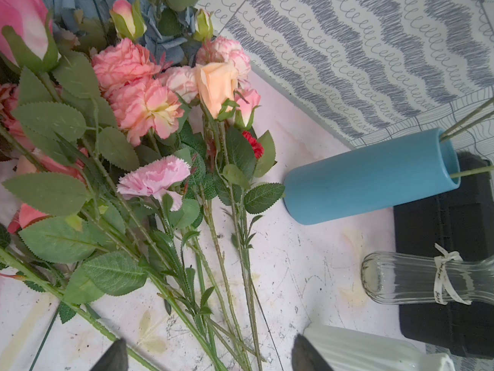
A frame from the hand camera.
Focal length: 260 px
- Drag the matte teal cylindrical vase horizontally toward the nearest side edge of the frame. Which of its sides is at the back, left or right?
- left
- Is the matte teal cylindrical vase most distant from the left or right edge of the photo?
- left
